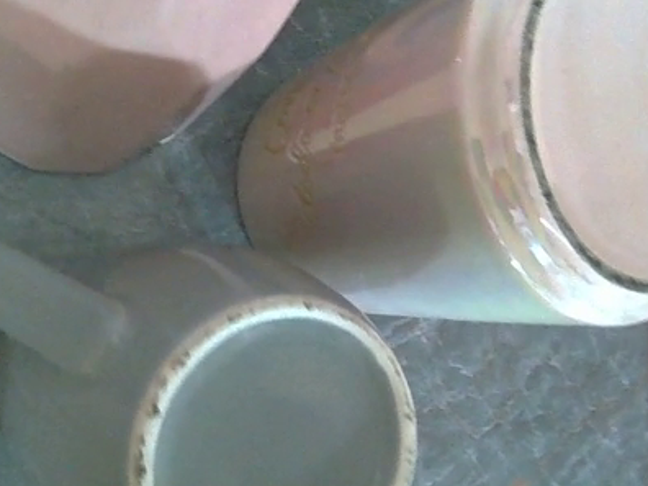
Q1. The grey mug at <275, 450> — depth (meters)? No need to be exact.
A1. 0.10

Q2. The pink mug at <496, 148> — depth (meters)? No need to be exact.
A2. 0.11

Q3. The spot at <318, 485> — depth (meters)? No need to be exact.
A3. 0.11

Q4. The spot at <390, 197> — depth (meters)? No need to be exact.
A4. 0.14

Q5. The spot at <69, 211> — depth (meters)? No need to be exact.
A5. 0.19

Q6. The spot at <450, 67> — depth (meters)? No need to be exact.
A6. 0.12

